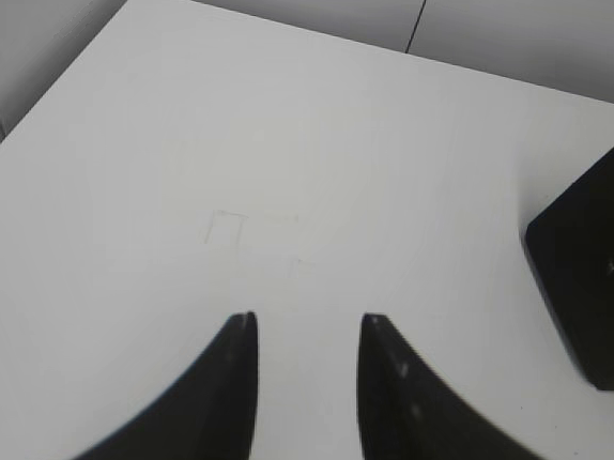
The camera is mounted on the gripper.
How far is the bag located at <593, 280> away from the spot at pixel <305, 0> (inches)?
Approx. 17.7 inches

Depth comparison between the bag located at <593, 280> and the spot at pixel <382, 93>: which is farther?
The spot at pixel <382, 93>

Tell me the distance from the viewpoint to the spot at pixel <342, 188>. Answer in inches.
Approx. 18.2 inches

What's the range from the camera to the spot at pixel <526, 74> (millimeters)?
Approx. 673 millimeters

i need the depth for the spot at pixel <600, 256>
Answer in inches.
Approx. 14.7 inches

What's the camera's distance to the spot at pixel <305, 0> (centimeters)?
Approx. 62.8 centimeters

